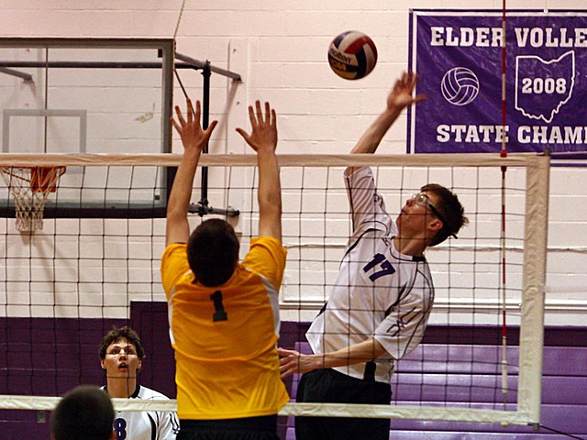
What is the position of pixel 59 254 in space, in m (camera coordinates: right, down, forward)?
(-2.10, 0.31, 16.66)

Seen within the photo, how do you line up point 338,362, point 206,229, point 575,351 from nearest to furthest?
point 206,229
point 338,362
point 575,351

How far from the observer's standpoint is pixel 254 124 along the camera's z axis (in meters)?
7.74

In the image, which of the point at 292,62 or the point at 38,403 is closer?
the point at 38,403

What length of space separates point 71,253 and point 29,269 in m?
1.56

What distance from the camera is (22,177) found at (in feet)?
43.3

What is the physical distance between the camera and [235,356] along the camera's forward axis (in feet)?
23.1

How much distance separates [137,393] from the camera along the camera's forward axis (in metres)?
12.0

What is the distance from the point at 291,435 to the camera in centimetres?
1497

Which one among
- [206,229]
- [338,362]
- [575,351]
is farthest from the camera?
[575,351]

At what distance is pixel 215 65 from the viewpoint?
54.7ft

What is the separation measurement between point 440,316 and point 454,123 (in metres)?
1.69

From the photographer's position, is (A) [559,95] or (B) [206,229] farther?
(A) [559,95]

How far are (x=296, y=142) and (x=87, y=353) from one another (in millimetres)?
2627

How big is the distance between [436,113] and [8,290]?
4183 millimetres

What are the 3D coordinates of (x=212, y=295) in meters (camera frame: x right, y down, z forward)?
(-0.31, 0.29, 7.03)

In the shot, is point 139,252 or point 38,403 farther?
point 139,252

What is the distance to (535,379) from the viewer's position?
357 inches

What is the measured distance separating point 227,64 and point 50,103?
8.40 ft

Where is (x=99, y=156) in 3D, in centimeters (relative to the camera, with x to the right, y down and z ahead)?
(-98, -32, 939)

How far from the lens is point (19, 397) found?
9.40 m

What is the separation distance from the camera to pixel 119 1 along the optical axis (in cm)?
1698

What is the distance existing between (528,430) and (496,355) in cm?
96
